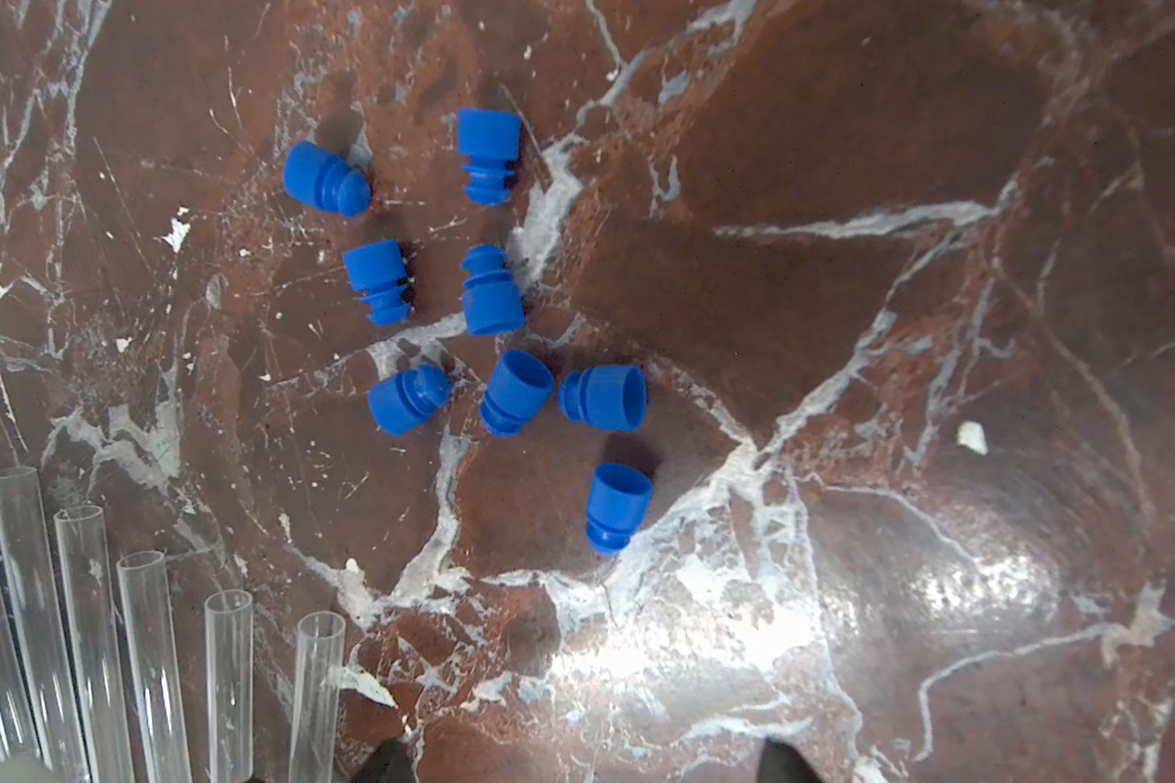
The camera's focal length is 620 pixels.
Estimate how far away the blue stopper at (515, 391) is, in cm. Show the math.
True size ≈ 2.2 cm
Edge pixels: (490, 429), (537, 359)
Size in the image = √((537 - 490)² + (429 - 359)²) = 84 px
Depth = focal length × true size / size in the image = 620 × 2.2 / 84 = 16.2 cm
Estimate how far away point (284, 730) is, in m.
0.238
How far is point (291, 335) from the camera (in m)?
0.200
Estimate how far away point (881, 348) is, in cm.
14.3
